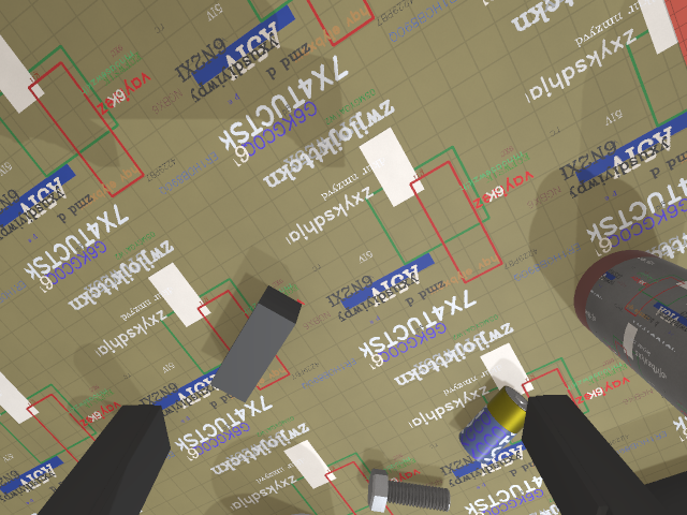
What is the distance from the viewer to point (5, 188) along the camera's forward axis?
0.266m

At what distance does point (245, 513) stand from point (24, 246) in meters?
0.264

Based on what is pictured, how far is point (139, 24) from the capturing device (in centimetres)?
23.4

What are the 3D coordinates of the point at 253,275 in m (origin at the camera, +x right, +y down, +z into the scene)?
(-0.060, 0.012, 0.278)

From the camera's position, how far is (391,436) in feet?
1.029

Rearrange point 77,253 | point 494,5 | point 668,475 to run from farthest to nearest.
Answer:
point 668,475
point 77,253
point 494,5

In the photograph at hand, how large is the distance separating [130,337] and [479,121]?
0.274 metres

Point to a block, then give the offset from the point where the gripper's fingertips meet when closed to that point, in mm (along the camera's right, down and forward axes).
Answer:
(257, 343), offset (-55, 8, 144)

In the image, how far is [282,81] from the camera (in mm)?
241

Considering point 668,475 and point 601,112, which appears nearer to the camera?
point 601,112

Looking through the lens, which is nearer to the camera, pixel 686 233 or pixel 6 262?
pixel 686 233

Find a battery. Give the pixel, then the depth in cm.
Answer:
(494, 425), 28.0 cm

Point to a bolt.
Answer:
[404, 494]

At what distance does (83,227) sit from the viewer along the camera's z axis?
0.272 metres

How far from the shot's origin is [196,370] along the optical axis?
30.2cm

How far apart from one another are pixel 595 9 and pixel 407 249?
16.6cm

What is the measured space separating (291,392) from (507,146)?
8.72 inches

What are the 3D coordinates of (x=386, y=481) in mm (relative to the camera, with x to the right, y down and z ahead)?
(32, 166, 307)

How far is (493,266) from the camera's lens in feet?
0.886

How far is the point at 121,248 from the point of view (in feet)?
0.904
